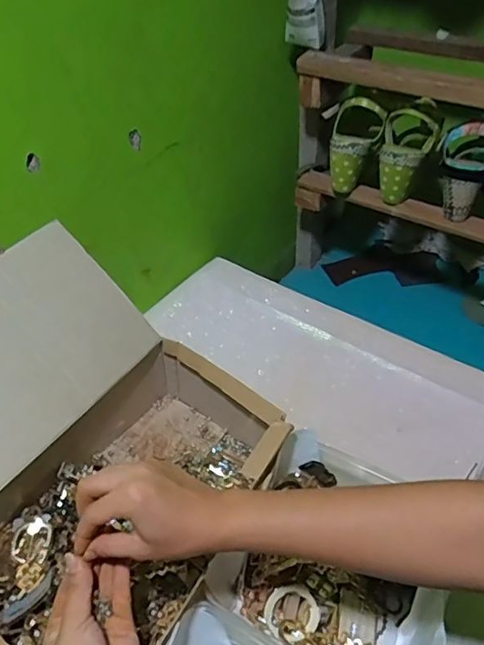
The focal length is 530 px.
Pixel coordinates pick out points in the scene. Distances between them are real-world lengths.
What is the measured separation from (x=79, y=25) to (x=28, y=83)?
88mm

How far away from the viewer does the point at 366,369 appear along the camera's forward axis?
2.423 feet

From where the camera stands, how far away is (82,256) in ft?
2.045

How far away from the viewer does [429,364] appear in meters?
0.728

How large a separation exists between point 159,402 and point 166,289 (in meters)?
0.221

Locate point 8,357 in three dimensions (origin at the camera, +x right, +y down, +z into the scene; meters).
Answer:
(-0.250, 0.037, 0.567)

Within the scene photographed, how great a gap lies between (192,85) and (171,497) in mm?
619

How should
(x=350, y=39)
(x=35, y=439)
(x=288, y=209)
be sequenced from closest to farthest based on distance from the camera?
(x=35, y=439) → (x=350, y=39) → (x=288, y=209)

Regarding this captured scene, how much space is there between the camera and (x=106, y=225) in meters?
0.716

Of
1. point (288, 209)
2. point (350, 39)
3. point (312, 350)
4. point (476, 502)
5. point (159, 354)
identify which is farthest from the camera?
point (288, 209)

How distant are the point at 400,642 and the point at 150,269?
564 millimetres

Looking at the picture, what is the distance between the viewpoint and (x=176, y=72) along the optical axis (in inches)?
28.59

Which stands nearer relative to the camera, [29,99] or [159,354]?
[29,99]

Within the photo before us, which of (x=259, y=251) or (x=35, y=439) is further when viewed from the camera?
(x=259, y=251)

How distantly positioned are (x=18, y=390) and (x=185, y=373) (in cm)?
19.4

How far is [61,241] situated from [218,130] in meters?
0.381

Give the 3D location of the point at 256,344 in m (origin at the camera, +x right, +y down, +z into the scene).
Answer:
(0.022, 0.033, 0.792)

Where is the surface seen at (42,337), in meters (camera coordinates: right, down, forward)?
(-0.222, 0.017, 0.588)

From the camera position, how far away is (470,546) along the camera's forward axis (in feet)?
1.120

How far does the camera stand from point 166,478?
409mm

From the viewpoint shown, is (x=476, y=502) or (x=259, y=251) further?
(x=259, y=251)

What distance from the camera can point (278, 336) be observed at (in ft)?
2.598

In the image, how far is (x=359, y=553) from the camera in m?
0.374
